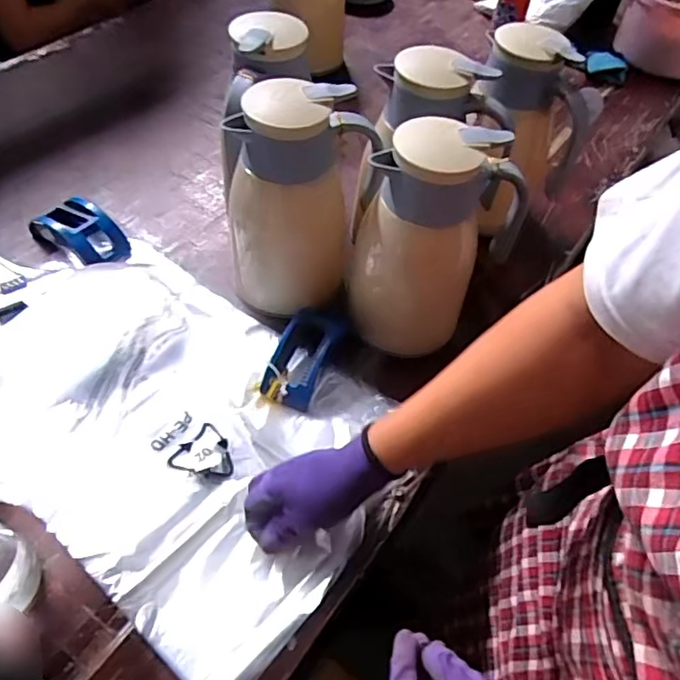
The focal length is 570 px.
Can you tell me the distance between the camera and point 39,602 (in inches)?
19.91

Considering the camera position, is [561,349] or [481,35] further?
[481,35]

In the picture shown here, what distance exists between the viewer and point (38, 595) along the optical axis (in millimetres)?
509

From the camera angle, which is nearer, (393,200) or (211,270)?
(393,200)

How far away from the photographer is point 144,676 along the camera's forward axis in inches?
18.59

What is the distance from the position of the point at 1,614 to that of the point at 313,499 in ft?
0.95

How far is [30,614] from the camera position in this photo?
498 millimetres

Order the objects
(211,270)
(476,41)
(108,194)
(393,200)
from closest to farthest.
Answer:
1. (393,200)
2. (211,270)
3. (108,194)
4. (476,41)

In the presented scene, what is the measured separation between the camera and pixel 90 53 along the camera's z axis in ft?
3.57

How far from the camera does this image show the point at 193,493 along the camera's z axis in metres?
0.56

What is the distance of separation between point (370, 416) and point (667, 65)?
3.248ft

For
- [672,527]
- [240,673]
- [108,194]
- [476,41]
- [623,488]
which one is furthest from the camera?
[476,41]

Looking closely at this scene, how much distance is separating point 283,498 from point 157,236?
47.0cm

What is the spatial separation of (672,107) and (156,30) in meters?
0.99

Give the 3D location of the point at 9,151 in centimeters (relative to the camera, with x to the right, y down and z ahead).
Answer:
(-55.2, -31.5, 95.2)

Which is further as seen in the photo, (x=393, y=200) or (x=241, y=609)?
(x=393, y=200)

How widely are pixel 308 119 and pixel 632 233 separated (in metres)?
0.33

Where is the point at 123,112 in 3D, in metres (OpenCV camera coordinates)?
(-0.393, -0.413, 1.034)

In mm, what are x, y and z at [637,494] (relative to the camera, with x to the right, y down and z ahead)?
(148, 77, 283)

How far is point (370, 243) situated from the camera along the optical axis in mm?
664

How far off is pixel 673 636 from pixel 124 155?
3.082 ft

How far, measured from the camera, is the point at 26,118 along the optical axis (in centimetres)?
99.3

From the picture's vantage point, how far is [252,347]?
2.212ft
